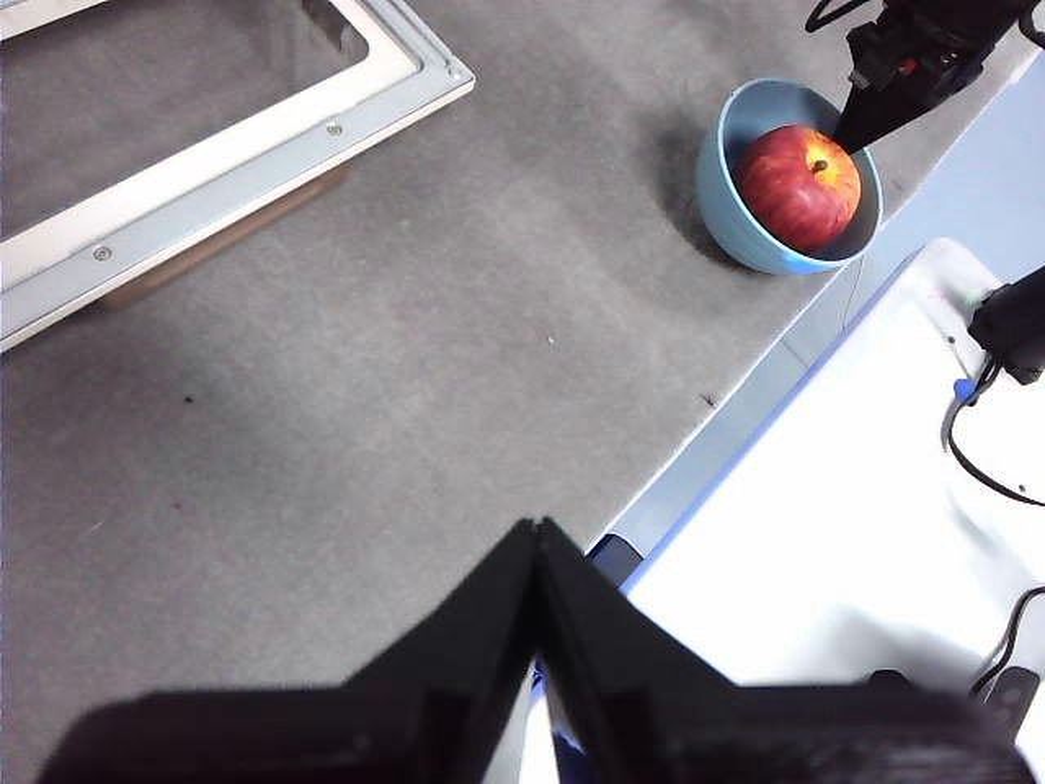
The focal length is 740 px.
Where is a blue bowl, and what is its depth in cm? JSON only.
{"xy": [768, 105], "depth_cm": 46.6}
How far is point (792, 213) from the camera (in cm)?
42.9
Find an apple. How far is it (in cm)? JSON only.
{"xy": [795, 180], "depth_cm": 42.2}
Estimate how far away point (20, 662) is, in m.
0.291
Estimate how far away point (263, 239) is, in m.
0.378
